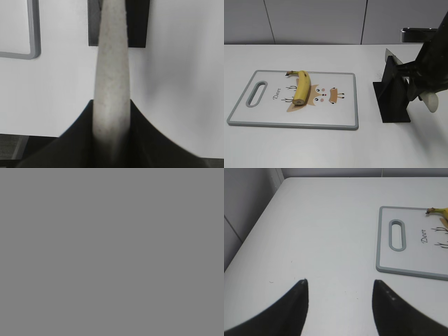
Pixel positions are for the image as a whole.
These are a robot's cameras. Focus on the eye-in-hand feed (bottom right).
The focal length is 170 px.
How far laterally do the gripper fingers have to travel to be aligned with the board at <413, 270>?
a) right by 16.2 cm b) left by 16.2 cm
a) right by 16.2 cm
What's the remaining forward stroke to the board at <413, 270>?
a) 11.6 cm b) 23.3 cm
b) 23.3 cm
